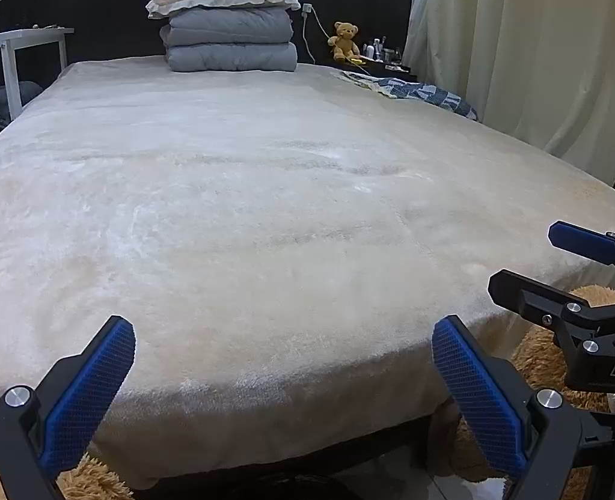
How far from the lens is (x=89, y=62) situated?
4.899ft

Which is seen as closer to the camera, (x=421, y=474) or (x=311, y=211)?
(x=311, y=211)

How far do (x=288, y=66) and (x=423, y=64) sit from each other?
3.341 feet

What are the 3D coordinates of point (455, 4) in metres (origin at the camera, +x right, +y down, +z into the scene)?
(0.864, -1.349, 1.630)

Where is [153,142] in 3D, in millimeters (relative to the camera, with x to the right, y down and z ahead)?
(-249, -171, 547)

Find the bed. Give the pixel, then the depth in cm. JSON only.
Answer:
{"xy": [237, 201], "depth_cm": 43.9}

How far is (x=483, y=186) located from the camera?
1.923 feet

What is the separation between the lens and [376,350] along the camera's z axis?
0.310 m

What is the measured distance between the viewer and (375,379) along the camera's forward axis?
31.9 cm

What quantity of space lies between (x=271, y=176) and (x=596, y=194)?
2.586 feet

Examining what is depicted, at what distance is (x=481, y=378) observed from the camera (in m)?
0.086

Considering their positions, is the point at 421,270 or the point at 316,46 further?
the point at 316,46

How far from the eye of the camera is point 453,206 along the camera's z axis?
1.619 ft

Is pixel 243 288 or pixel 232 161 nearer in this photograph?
pixel 243 288

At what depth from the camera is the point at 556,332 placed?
0.133 m

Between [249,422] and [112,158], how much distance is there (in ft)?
1.333

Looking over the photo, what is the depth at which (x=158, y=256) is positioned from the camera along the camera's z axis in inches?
12.89

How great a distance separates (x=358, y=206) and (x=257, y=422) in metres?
0.293
